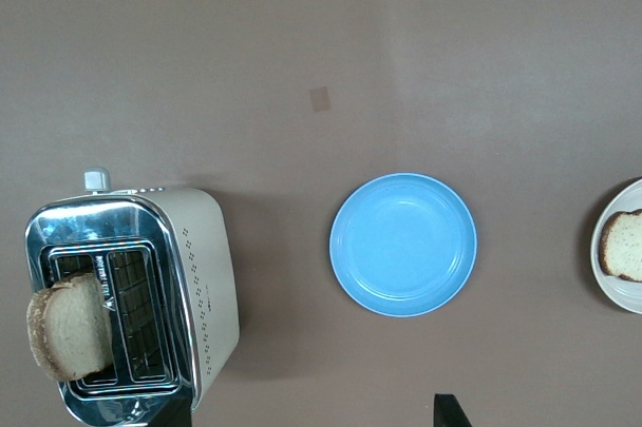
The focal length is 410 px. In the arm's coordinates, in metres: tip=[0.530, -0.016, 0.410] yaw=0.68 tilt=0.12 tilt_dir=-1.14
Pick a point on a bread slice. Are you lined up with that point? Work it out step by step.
Bread slice: at (67, 317)
Going straight down, the gripper lands at: (342, 234)
Error right in the image ≈ -0.259 m
Error up in the image ≈ -0.043 m
Image right, in the arm's axes = (cos(yaw), sin(yaw)) = (cos(0.68), sin(0.68)) = (0.778, 0.629)
Image up, in the arm's axes = (-sin(yaw), cos(yaw)) = (-0.629, 0.778)
Move = error right × image right + error up × image up = -0.259 × (0.778, 0.629) + (-0.043) × (-0.629, 0.778) = (-0.174, -0.196) m
Goal = tip + move = (0.530, -0.016) + (-0.174, -0.196) = (0.356, -0.212) m
Length of the move = √((-0.174)² + (-0.196)²) = 0.262 m
Lined up (within 0.02 m)? 0.262 ≥ 0.02, so no
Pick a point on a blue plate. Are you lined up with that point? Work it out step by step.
Blue plate: at (402, 247)
Going straight down, the gripper lands at: (342, 234)
Error right in the image ≈ 0.083 m
Error up in the image ≈ -0.020 m
Image right, in the arm's axes = (cos(yaw), sin(yaw)) = (cos(0.68), sin(0.68)) = (0.778, 0.629)
Image up, in the arm's axes = (-sin(yaw), cos(yaw)) = (-0.629, 0.778)
Move = error right × image right + error up × image up = 0.083 × (0.778, 0.629) + (-0.020) × (-0.629, 0.778) = (0.077, 0.037) m
Goal = tip + move = (0.530, -0.016) + (0.077, 0.037) = (0.607, 0.021) m
Length of the move = √(0.077² + 0.037²) = 0.085 m
Lined up (within 0.02 m)? 0.085 ≥ 0.02, so no
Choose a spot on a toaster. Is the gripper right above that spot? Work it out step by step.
Toaster: at (153, 245)
Going straight down, the gripper lands at: (342, 234)
Error right in the image ≈ -0.178 m
Error up in the image ≈ 0.022 m (measured parallel to the ground, though from here the point appears below the landing spot)
Image right, in the arm's axes = (cos(yaw), sin(yaw)) = (cos(0.68), sin(0.68)) = (0.778, 0.629)
Image up, in the arm's axes = (-sin(yaw), cos(yaw)) = (-0.629, 0.778)
Move = error right × image right + error up × image up = -0.178 × (0.778, 0.629) + 0.022 × (-0.629, 0.778) = (-0.152, -0.095) m
Goal = tip + move = (0.530, -0.016) + (-0.152, -0.095) = (0.378, -0.111) m
Length of the move = √((-0.152)² + (-0.095)²) = 0.179 m
Lined up (within 0.02 m)? 0.179 ≥ 0.02, so no
